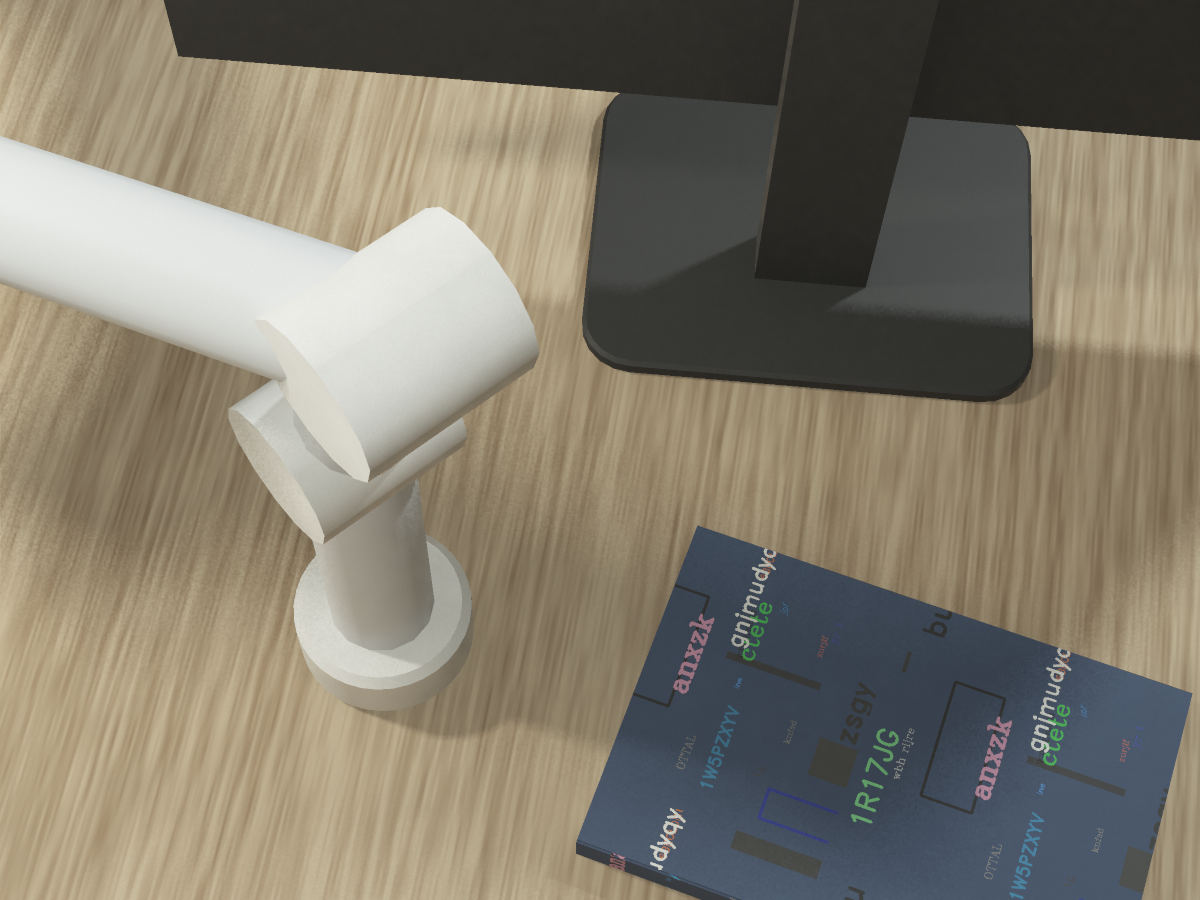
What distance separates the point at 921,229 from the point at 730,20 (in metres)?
0.194

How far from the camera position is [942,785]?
34.50 inches

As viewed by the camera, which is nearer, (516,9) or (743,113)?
(516,9)

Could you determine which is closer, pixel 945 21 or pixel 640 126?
pixel 945 21

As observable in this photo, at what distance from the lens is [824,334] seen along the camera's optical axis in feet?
3.242

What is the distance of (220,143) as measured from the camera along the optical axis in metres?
1.045

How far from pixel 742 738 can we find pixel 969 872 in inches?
4.37

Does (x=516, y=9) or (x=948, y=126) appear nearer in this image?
(x=516, y=9)

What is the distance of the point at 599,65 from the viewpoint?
907mm

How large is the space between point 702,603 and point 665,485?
7.2 centimetres

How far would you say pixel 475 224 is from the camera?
3.364 feet

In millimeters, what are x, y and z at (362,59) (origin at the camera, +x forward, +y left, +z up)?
(918, 107, 176)

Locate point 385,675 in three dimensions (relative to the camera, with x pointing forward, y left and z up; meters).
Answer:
(0.877, 0.092, -0.097)

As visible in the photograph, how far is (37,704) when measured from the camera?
90.4 centimetres

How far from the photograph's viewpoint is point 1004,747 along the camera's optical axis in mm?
885

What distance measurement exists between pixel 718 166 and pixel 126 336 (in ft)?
1.008

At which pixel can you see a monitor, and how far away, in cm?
(830, 164), 91.3 cm

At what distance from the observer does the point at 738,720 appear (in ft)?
2.913
